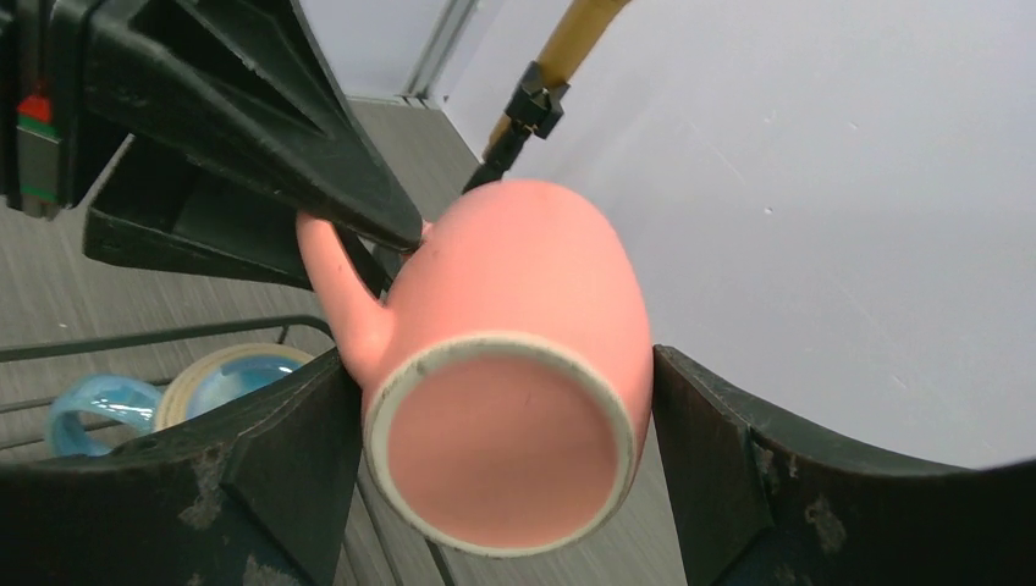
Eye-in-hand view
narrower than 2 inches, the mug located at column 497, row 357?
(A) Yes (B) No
(B) No

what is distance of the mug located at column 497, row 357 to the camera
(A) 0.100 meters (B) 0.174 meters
(A) 0.100 meters

